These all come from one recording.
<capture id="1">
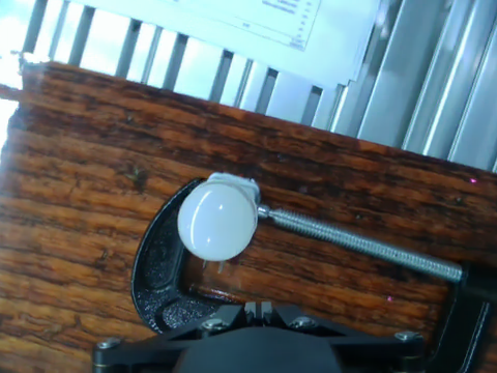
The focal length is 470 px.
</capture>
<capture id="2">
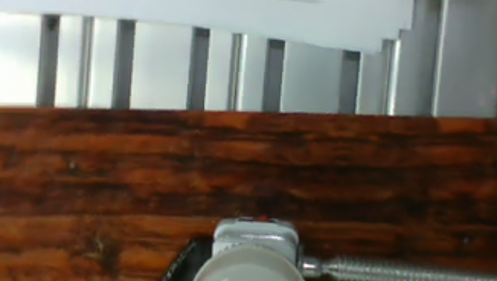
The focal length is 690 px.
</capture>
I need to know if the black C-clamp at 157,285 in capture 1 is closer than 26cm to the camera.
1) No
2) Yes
1)

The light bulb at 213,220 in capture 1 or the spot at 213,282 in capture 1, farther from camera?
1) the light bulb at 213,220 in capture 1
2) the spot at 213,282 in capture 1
2)

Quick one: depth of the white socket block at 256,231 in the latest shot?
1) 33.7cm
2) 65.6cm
1)

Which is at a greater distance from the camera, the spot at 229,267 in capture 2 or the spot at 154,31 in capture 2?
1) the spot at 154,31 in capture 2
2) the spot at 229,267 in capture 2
1)

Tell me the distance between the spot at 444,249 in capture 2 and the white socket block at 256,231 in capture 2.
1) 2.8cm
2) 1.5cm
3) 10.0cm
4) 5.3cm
3)

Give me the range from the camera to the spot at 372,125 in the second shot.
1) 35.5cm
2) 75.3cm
1)

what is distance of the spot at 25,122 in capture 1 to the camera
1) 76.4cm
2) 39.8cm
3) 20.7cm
2)

